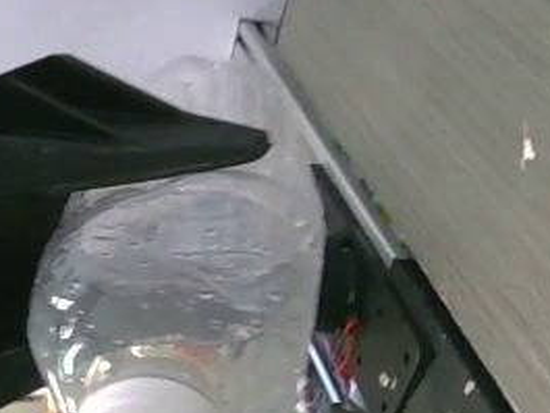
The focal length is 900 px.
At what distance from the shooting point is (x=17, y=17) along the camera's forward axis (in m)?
0.74

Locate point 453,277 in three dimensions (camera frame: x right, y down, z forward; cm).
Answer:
(9.3, 3.9, 49.2)

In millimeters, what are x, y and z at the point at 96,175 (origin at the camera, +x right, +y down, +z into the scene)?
(-48, -8, 239)

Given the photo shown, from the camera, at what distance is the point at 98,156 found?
0.24 metres

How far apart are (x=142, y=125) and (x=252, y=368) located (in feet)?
0.33

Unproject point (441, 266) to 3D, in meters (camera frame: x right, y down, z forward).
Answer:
(0.089, 0.034, 0.504)

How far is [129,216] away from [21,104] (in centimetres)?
7.1

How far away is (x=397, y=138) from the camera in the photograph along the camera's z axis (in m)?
0.56

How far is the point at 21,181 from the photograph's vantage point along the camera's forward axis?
0.23 m

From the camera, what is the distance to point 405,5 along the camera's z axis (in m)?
0.55

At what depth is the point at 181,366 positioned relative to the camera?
0.18m

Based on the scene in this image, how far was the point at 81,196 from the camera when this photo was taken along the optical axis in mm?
243

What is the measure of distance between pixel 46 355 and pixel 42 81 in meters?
0.10

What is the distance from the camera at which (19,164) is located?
23.3cm

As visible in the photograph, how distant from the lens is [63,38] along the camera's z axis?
2.499 ft

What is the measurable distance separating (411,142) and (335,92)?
111mm
